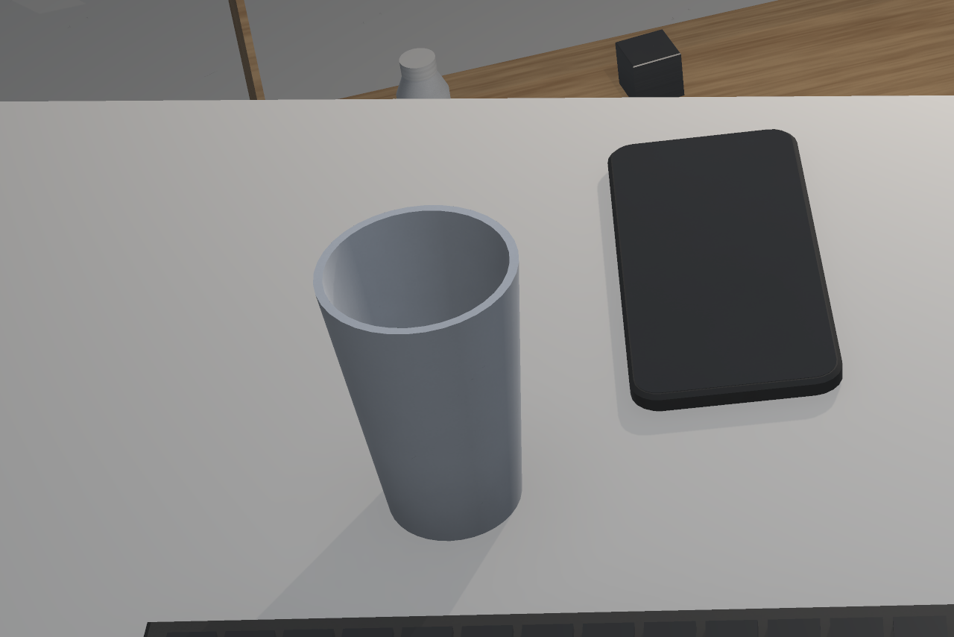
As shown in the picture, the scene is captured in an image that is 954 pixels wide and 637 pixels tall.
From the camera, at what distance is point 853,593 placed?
0.775 m

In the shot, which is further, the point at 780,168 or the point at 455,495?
the point at 780,168

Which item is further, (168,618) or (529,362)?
(529,362)

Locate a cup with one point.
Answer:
[435, 374]

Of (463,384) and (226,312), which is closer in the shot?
(463,384)

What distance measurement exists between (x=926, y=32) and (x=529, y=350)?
4.348ft

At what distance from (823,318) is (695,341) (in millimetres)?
47

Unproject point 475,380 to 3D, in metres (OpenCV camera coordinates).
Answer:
(0.000, 0.020, 0.768)

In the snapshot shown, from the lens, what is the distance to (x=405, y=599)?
797 millimetres

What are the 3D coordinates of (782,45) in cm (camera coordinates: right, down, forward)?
(26.9, -24.1, 214.4)

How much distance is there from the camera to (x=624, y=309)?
2.912ft

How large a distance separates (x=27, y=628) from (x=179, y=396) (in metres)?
0.119

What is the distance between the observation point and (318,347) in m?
0.904

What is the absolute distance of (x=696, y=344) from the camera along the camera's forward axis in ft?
2.840

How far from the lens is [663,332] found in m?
0.873

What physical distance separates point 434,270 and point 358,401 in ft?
0.177

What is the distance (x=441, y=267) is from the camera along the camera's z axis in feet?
2.644

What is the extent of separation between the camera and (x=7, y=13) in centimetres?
236.2
